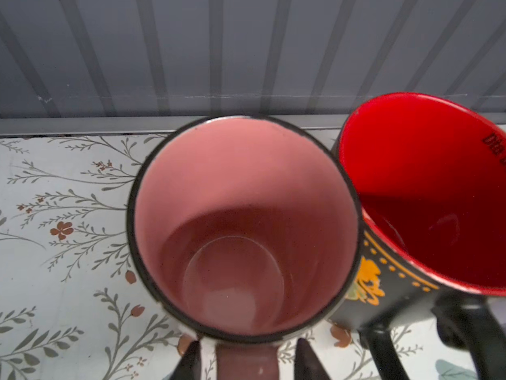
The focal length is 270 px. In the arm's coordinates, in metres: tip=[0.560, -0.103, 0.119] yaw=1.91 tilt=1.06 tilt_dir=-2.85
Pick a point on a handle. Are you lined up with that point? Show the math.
Handle: pixel (248, 364)
Where the gripper would land if lowered vertically: (244, 357)
Offset right in the picture ≈ 0.000 m
Offset up in the picture ≈ -0.003 m
Picture right, in the arm's axes = (cos(yaw), sin(yaw)) = (cos(1.91), sin(1.91)) = (-0.333, 0.943)
Picture up, in the arm's axes = (-sin(yaw), cos(yaw)) = (-0.943, -0.333)
Move = offset right × picture right + offset up × picture up = 0.000 × (-0.333, 0.943) + (-0.003) × (-0.943, -0.333) = (0.003, 0.001) m
Goal = tip + move = (0.560, -0.103) + (0.003, 0.001) = (0.563, -0.102) m
Length of the move = √(0.003² + 0.001²) = 0.003 m
Lined up (within 0.02 m)? 0.003 < 0.02, so yes
